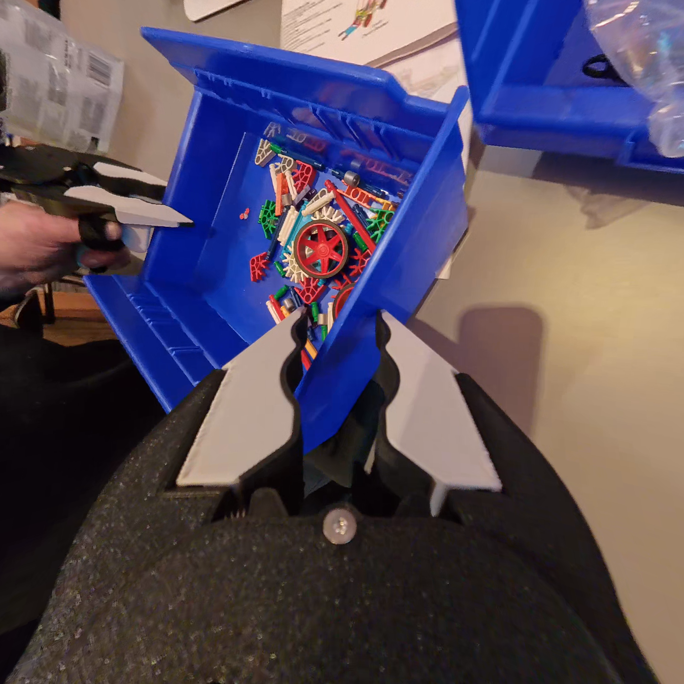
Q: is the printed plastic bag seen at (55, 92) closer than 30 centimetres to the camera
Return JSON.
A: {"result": false}
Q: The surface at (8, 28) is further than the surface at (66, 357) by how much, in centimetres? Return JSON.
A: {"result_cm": 7.9}
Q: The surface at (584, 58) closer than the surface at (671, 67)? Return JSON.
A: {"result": false}
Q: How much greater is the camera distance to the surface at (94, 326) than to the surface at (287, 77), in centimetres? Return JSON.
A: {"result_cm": 61.3}
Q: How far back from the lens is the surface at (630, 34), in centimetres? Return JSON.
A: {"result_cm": 8.9}
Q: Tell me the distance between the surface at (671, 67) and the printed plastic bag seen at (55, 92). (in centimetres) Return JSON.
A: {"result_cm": 68.4}
